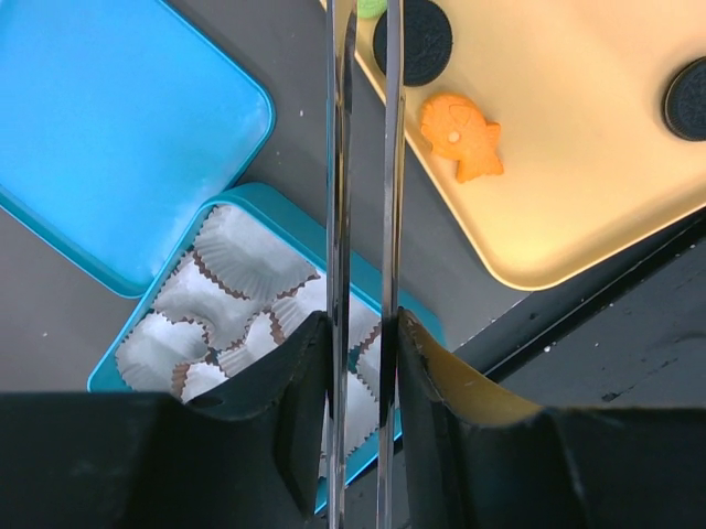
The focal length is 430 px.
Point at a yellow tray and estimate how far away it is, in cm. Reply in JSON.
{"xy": [571, 74], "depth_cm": 25.0}
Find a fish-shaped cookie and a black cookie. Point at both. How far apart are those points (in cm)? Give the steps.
Fish-shaped cookie: at (455, 126), depth ≈ 25.0 cm
Black cookie: at (685, 98), depth ≈ 23.8 cm
Difference across the image ≈ 12.7 cm
Depth difference = 25.0 − 23.8 = 1.2 cm
Total distance = √(difference across the image² + depth difference²) = √(12.7² + 1.2²) = 12.8 cm
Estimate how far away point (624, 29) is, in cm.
24.1
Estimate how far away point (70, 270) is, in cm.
32.8
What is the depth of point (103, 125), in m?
0.288
